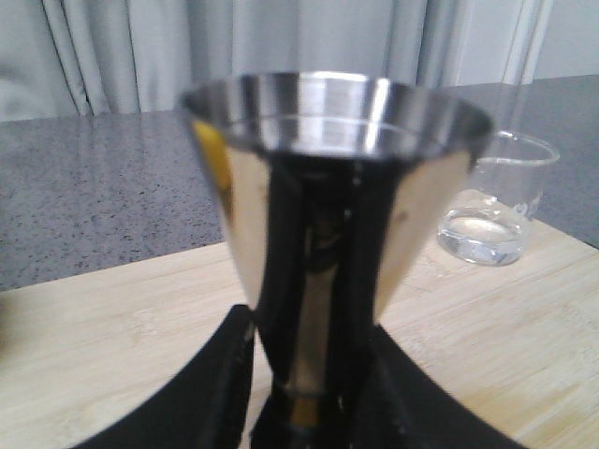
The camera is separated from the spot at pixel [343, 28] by 0.620 m.
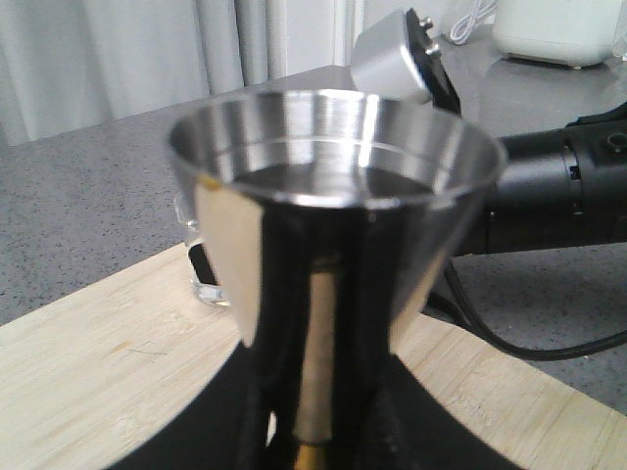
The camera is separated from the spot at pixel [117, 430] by 0.207 m.
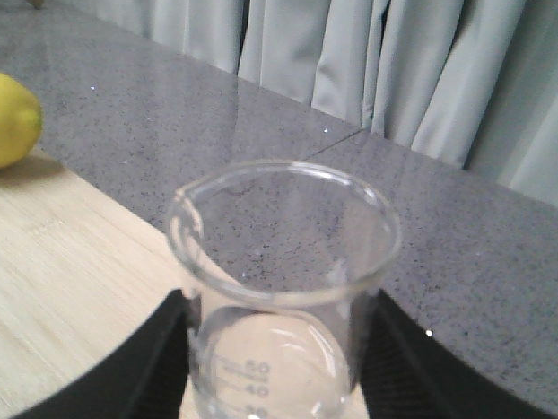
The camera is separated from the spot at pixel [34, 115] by 0.276 m.
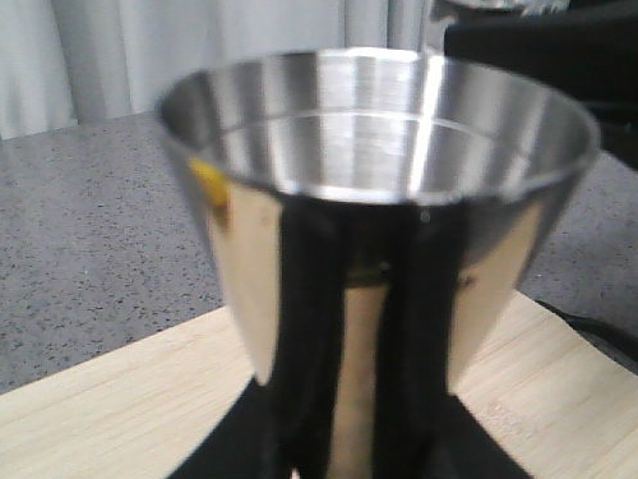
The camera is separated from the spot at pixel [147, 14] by 0.547 m.
